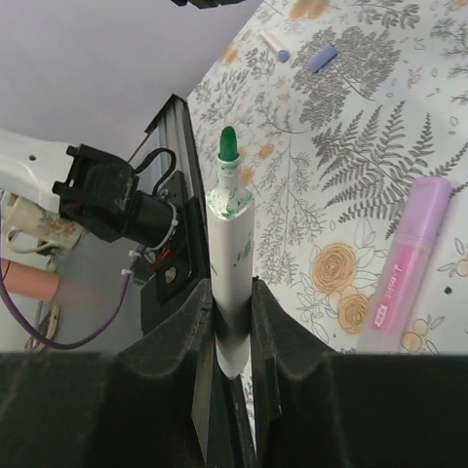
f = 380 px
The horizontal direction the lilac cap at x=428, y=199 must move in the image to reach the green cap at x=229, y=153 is left.
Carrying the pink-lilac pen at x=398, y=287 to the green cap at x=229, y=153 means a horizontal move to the left in the frame.
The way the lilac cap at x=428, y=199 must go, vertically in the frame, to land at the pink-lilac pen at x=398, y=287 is down.
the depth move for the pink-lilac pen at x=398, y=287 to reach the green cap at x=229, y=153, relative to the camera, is closer
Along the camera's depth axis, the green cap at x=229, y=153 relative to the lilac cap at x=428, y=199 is closer.
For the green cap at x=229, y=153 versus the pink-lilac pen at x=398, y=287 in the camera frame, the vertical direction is up.
